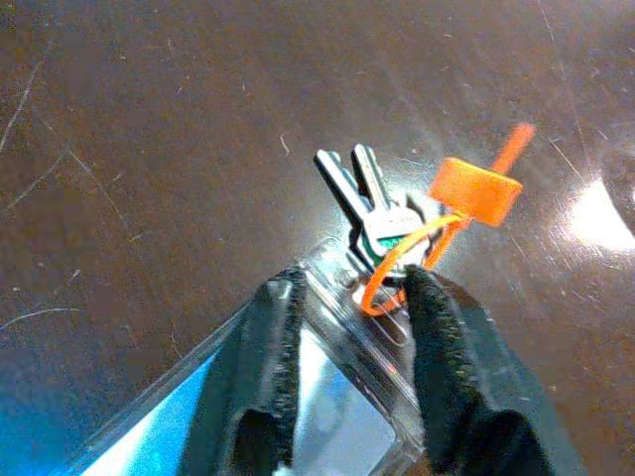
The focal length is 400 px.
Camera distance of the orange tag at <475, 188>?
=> 12.6 cm
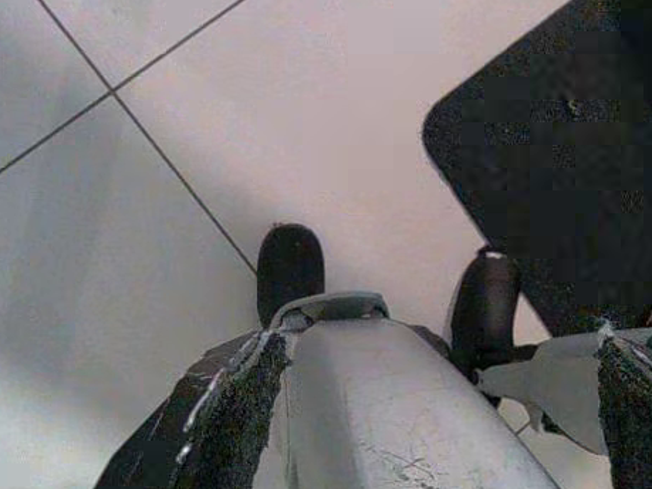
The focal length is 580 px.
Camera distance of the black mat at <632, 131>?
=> 68.4 cm
